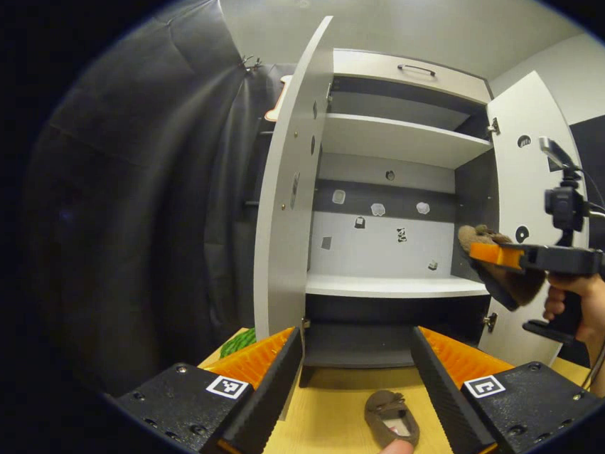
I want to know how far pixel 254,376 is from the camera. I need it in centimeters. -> 8.6 cm
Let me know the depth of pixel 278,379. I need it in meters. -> 0.091 m
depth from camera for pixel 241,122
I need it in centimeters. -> 84.5 cm
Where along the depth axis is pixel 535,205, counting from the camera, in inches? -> 10.7 in
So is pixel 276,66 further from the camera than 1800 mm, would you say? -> no
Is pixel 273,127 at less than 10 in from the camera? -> no
